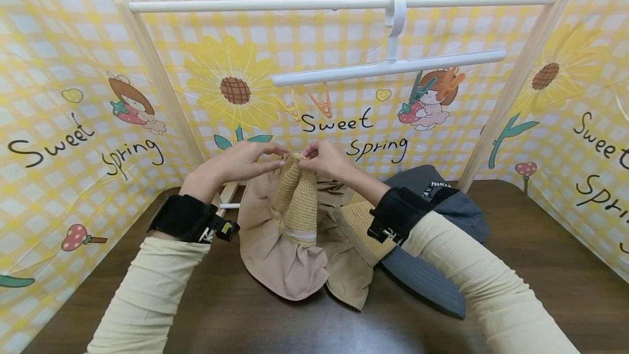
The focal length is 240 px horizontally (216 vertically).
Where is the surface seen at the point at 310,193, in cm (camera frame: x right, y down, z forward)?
(-2.3, 3.0, 39.9)

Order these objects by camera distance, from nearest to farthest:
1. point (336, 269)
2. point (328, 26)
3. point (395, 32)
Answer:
1. point (395, 32)
2. point (328, 26)
3. point (336, 269)

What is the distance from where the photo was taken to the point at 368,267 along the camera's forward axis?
44.3 centimetres

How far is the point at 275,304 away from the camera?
16.17 inches

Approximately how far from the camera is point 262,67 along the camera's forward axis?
427mm

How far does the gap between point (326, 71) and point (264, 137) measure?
240mm

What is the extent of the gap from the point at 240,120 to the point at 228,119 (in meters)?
0.027

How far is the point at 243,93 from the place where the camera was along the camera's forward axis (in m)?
0.461

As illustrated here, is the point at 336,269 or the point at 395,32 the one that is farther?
the point at 336,269

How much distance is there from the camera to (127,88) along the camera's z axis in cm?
46.1

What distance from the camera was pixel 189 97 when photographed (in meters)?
0.477

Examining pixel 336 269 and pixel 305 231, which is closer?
pixel 305 231

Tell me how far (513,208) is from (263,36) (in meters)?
0.701

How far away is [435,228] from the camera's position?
0.907 ft

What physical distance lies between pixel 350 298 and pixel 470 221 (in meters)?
0.303

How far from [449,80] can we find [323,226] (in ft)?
1.258

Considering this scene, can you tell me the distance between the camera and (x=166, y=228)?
26.5 centimetres

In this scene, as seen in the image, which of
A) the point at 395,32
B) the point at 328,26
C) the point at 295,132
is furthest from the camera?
the point at 295,132

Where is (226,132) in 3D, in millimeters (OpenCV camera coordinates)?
(-217, -109, 530)

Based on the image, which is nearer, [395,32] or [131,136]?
[395,32]

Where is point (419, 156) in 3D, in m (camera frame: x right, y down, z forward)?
(0.251, -0.059, 0.632)

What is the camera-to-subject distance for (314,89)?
45.8 cm

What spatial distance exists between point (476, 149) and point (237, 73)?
1.648ft
